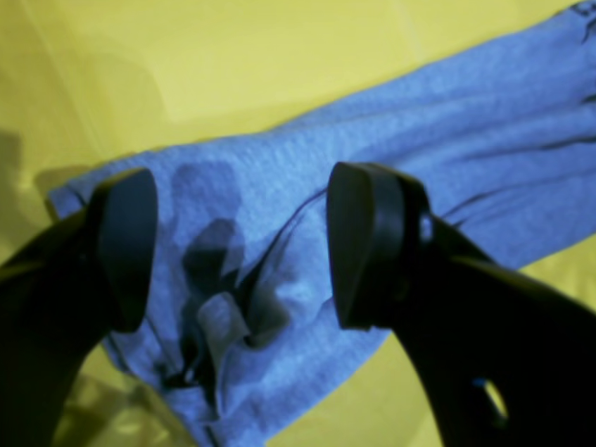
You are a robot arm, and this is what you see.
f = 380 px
Is the t-shirt near (427,127) nearer the camera than the spot at (370,281), or is it the reverse?
a: the spot at (370,281)
b: the t-shirt near (427,127)
a: the spot at (370,281)
What's the z-distance of the spot at (116,394) from the camera?
a: 0.044 m
b: 0.088 m
c: 0.175 m
c: 0.175 m
What's the range from the camera to the spot at (478,379)?
a: 0.071 m
b: 0.147 m
a: 0.071 m
Is the gap between the camera and the spot at (177,217) smaller than 0.09 m?
a: No
b: Yes
a: No
Tell me which of the spot at (377,445) and the spot at (583,88) sits nearer to the lens.
a: the spot at (583,88)
b: the spot at (377,445)
b: the spot at (377,445)
For the log: distance between the spot at (370,281) and the t-shirt near (427,127)?
a: 0.200 m
b: 0.113 m
c: 0.624 m
d: 0.353 m
a: 0.200 m
